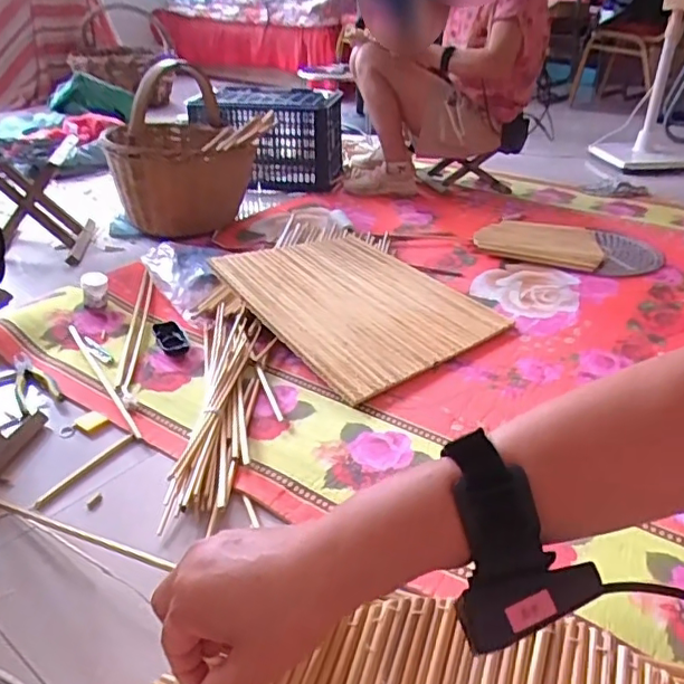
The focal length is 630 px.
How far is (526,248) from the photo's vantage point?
154.2 centimetres

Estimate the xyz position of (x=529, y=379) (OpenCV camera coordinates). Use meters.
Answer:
(0.336, 0.067, 1.130)

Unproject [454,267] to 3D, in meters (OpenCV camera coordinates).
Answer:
(0.266, -0.176, 1.494)

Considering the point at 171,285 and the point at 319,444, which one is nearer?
the point at 319,444

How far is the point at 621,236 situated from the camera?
1.665m

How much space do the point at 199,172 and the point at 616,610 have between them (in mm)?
1249

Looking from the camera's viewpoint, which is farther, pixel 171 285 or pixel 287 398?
pixel 171 285

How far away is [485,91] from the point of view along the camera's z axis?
5.525 ft

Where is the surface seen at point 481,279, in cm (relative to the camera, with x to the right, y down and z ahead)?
(32.0, -14.3, 145.0)

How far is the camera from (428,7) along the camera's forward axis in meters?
1.713

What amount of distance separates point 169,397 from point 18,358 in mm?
320

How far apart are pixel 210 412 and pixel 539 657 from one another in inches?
28.01

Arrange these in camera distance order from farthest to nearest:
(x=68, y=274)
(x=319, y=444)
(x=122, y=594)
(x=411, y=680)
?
1. (x=68, y=274)
2. (x=319, y=444)
3. (x=122, y=594)
4. (x=411, y=680)

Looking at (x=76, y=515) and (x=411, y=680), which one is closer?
(x=411, y=680)

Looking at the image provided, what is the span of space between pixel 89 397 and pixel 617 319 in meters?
1.046

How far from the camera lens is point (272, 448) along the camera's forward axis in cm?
96.6

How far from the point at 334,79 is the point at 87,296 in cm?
127.7

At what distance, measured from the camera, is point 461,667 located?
1.162 feet

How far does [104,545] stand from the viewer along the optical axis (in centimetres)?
76.1

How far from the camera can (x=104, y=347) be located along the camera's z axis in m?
1.216

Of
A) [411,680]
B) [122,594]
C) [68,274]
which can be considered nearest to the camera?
[411,680]

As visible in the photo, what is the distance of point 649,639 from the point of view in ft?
2.283

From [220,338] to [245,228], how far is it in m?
0.537
